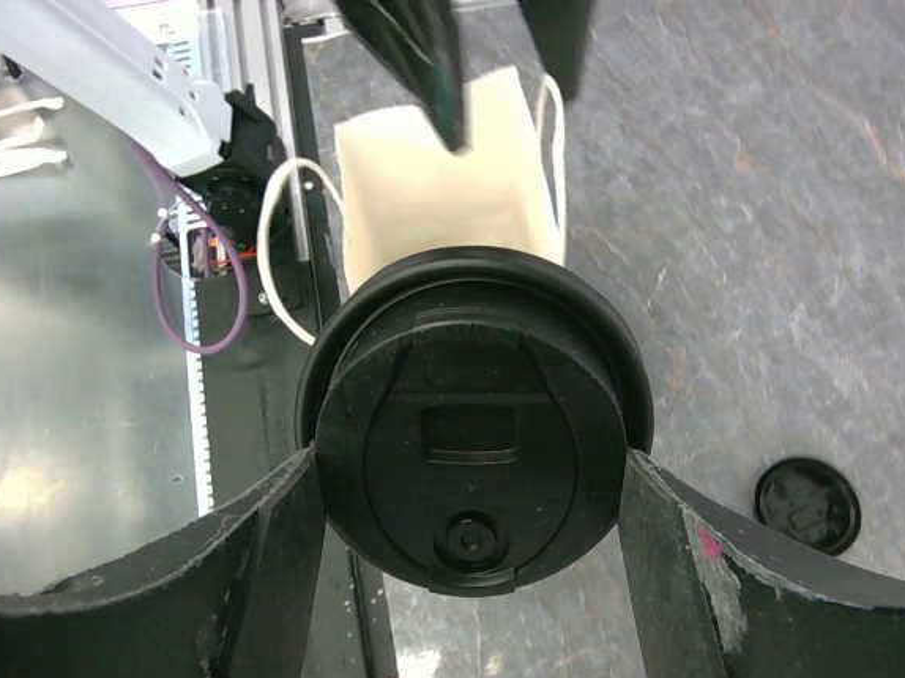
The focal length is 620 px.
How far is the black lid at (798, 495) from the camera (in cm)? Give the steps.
Actual size: about 8.9 cm
Endpoints: (762, 477), (860, 526)
Size in the image = sqrt((860 - 762)^2 + (526 - 477)^2) = 110 px
Depth = focal length * actual size / size in the image = 620 * 8.9 / 110 = 50.2 cm
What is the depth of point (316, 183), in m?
0.648
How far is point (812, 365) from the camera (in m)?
0.587
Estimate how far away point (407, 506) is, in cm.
14.3
